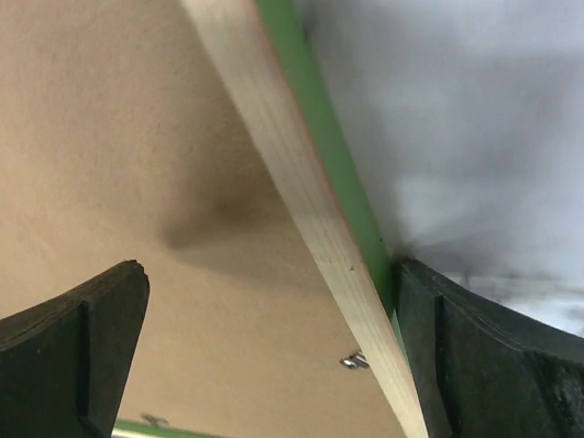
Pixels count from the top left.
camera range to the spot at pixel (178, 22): 4.0 inches
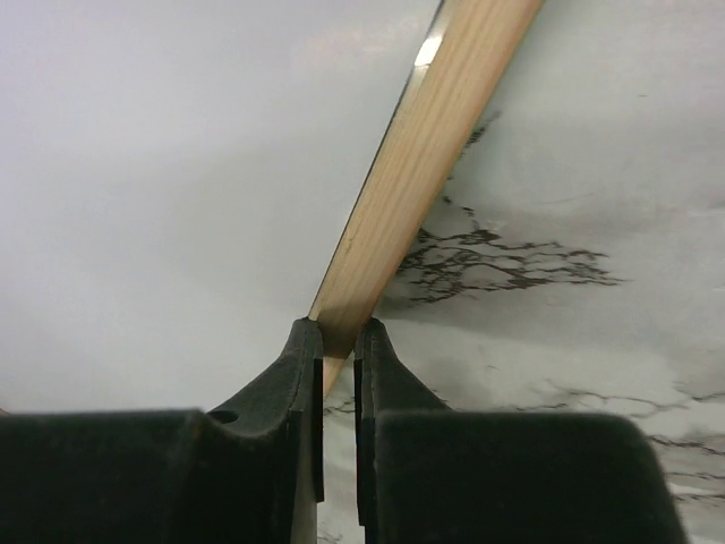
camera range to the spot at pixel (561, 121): 4.3 inches
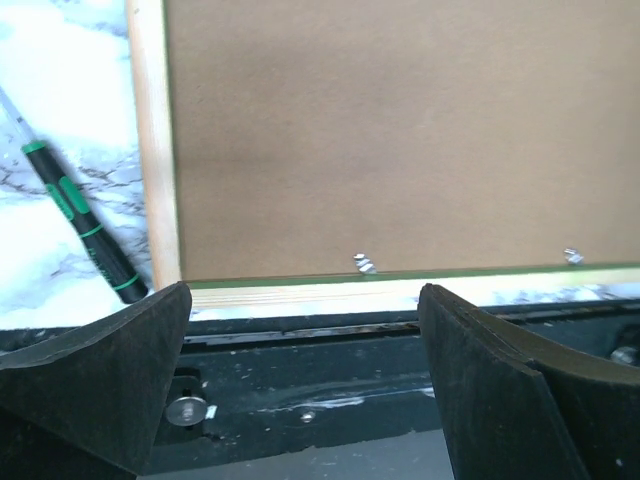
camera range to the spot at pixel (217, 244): 9.6 inches
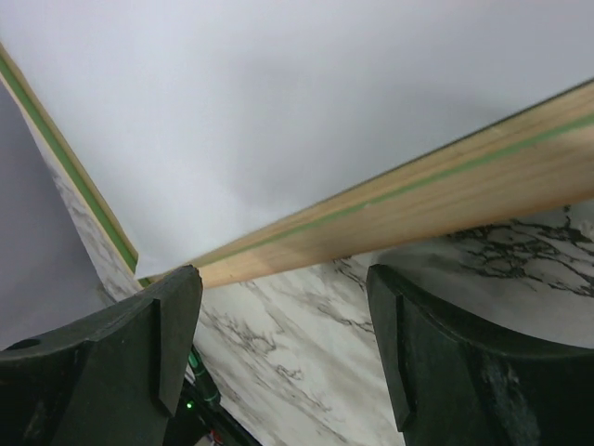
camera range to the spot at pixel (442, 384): 3.0 inches
